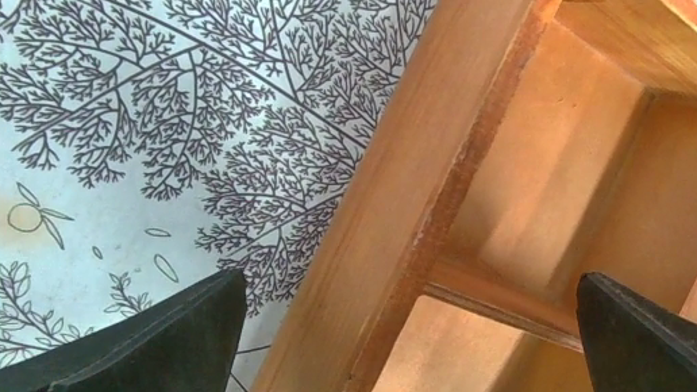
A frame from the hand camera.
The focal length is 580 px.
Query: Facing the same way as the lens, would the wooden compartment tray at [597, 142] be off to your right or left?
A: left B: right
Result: B
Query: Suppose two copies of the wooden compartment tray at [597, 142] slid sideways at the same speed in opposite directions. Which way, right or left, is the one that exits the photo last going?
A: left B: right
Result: A
